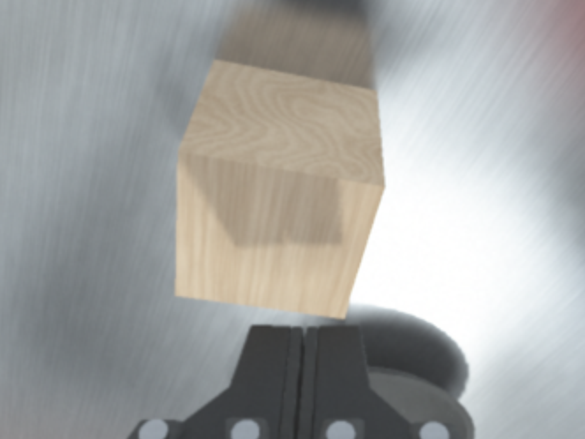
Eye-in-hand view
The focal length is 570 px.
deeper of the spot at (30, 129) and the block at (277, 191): spot at (30, 129)
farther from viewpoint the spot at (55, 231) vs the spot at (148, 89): spot at (55, 231)
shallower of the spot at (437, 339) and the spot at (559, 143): spot at (559, 143)
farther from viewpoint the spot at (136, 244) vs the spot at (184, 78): spot at (136, 244)
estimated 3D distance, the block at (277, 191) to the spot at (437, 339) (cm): 11.1
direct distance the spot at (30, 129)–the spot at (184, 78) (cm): 4.4
